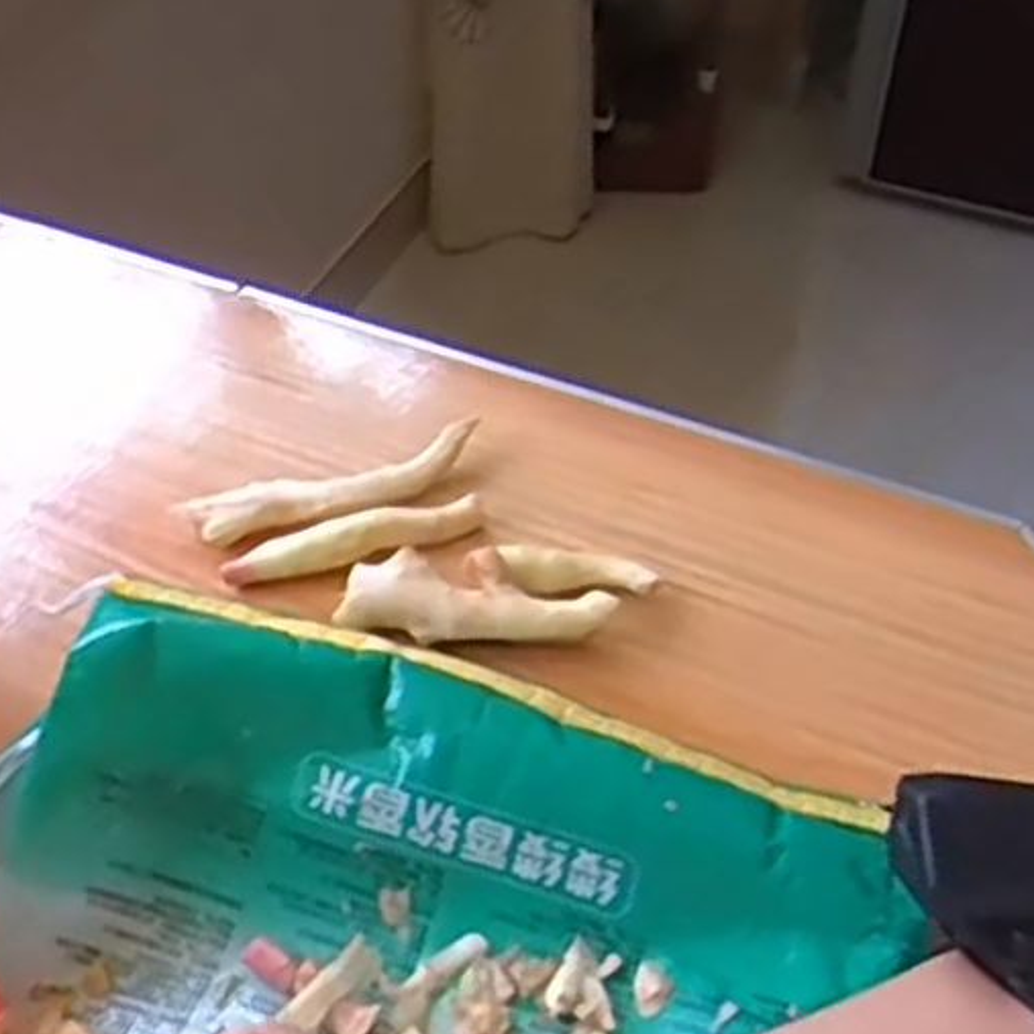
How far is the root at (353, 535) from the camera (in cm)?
53.0
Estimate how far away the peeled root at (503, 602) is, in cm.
50.7
